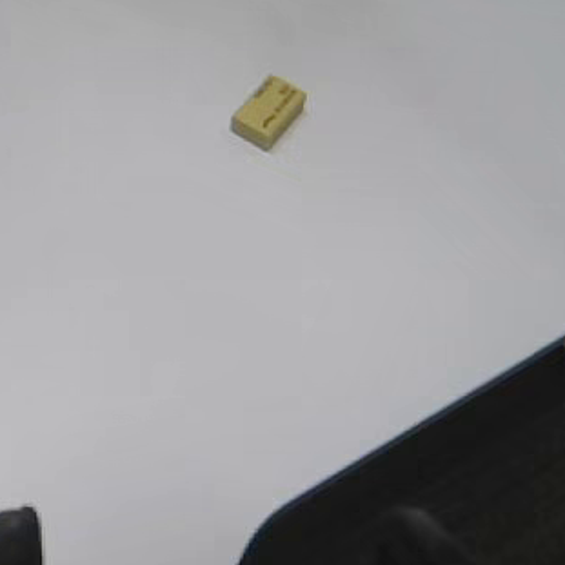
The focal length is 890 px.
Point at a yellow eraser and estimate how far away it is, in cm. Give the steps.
Position in the image: (277, 104)
Edge pixels: (245, 139), (290, 86)
Span in the image = √((290 − 245)² + (139 − 86)²) = 70 px
Real span ≈ 3.2 cm
Depth = focal length × real span ÷ span in the image = 890 × 3.2 ÷ 70 = 40.7 cm
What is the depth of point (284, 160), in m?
0.403
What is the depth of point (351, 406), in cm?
34.8
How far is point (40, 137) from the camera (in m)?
0.405
